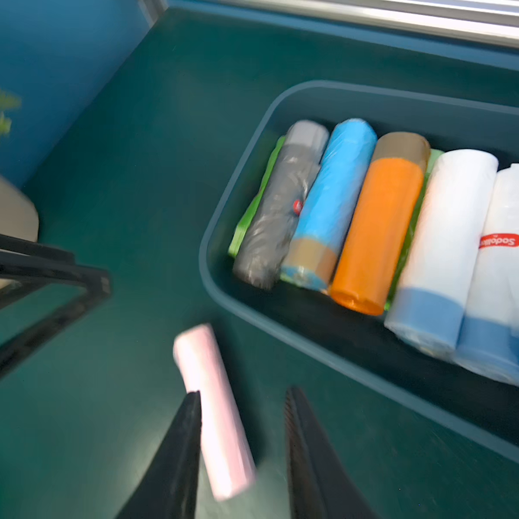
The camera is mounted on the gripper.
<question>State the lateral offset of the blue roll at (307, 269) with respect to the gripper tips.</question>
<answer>Close to 5.9 cm right.</answer>
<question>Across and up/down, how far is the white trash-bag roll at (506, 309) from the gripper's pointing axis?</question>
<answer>Move the gripper 18.0 cm right and 3.2 cm down.</answer>
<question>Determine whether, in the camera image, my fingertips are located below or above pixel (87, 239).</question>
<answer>The fingertips appear below pixel (87, 239) in the camera image.</answer>
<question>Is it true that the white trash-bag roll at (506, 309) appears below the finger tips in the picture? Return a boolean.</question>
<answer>False.</answer>
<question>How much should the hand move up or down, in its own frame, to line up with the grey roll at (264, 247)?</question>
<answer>The up/down move of the end effector in its own frame that lines it up with the grey roll at (264, 247) is 2.7 cm down.</answer>
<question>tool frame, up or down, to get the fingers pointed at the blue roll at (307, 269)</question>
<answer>In the end effector's frame, the vertical direction toward the blue roll at (307, 269) is down.</answer>
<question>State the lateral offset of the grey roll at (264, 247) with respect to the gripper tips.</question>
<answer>Close to 2.5 cm right.</answer>
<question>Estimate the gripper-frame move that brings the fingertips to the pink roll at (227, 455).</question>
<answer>The TCP reaches the pink roll at (227, 455) after a tool-frame translation of 0.7 cm left, 16.9 cm down and 8.7 cm forward.</answer>
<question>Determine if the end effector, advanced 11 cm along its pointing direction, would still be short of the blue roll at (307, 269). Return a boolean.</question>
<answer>true</answer>
